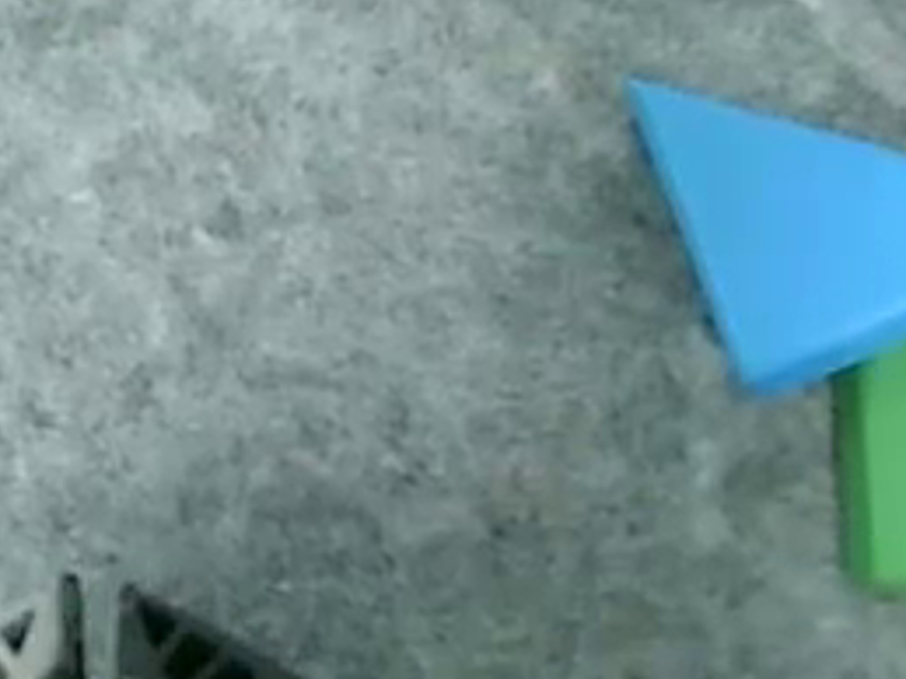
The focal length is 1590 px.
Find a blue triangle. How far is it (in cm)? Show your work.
Pixel: (855, 232)
Endpoints: (826, 372), (888, 149)
Apparent span = sqrt((888 - 826)**2 + (372 - 149)**2) = 231 px
True span ~ 2.0 cm
Distance from the camera = focal length * true span / apparent span = 1590 * 2.0 / 231 = 13.8 cm
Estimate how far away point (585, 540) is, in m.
0.14
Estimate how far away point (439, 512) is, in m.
0.14
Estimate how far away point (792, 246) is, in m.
0.14
